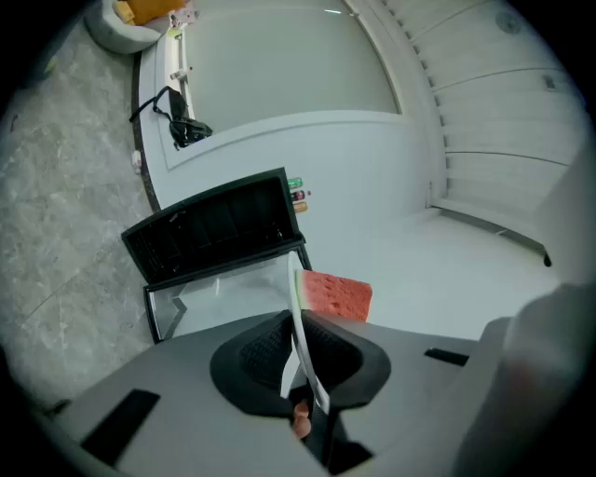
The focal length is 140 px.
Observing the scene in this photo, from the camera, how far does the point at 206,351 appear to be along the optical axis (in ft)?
0.15

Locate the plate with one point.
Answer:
(301, 326)

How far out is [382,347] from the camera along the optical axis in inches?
1.87

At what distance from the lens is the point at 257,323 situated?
0.08 m

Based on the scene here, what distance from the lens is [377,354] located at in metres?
0.04

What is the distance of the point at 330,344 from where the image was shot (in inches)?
2.73

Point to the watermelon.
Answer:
(334, 293)
